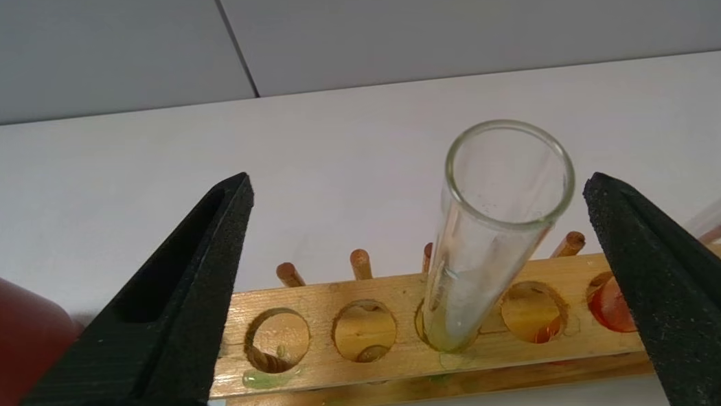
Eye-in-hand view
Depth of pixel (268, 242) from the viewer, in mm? 282 mm
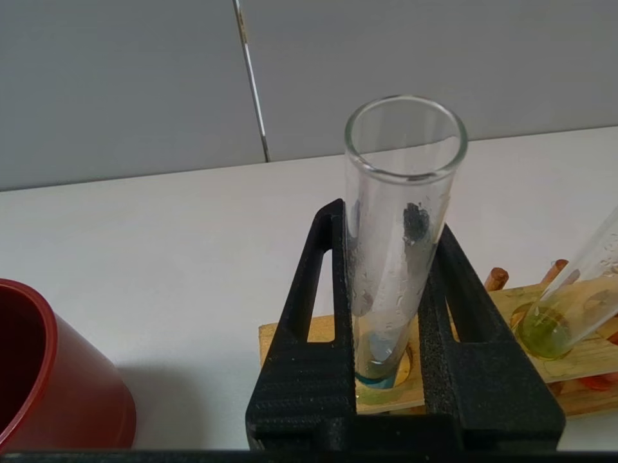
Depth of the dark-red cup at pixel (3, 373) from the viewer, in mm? 208 mm
